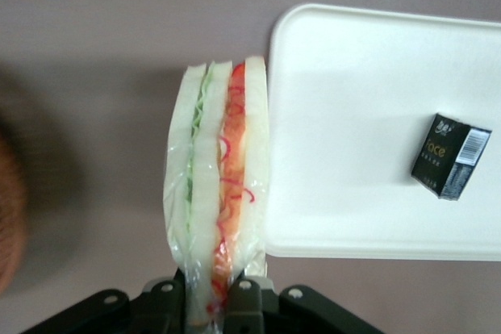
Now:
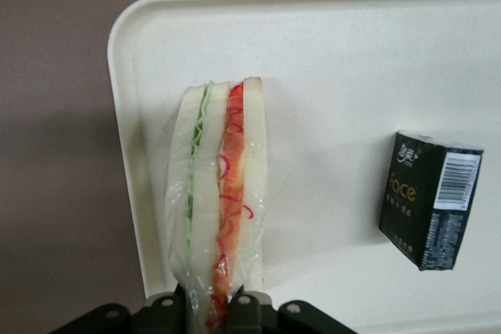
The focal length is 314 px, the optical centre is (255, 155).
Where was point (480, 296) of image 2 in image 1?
[463, 229]
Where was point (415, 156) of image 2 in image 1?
[449, 130]
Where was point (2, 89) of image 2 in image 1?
[194, 47]
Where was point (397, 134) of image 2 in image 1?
[436, 114]
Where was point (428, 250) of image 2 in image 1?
[446, 186]
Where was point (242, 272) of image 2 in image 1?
moved
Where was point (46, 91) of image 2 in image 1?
[221, 53]
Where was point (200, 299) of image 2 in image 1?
moved
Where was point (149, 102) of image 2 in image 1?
[285, 70]
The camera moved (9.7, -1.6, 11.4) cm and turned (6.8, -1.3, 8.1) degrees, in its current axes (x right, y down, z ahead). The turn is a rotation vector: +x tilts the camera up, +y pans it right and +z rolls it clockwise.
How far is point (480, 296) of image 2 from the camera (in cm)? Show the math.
In image 1: (463, 229)
Lens distortion: small
With the camera's turn undone = (463, 229) rotated by (-6.8, 1.3, -8.1) degrees = (491, 239)
Parallax in y = 239 - 296 = -57 px
Pixels from centre = 239 - 155 = 84 px
Depth = (focal length * move down - pixels from centre * move ahead) / parallax = (314 * (-1.6) - 84 * 11.4) / (-57) = (-502.4 - 957.6) / (-57) = -1460 / (-57) = 25.6 cm
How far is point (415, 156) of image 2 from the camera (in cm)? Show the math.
In image 1: (449, 130)
Lens distortion: small
With the camera's turn undone = (449, 130) rotated by (-6.8, 1.3, -8.1) degrees = (455, 139)
Parallax in x = 455 - 415 = 40 px
Pixels from centre = 455 - 255 = 200 px
Depth = (focal length * move right - pixels from centre * move ahead) / parallax = (314 * 9.7 - 200 * 11.4) / 40 = (3045.8 - 2280) / 40 = 765.8 / 40 = 19.1 cm
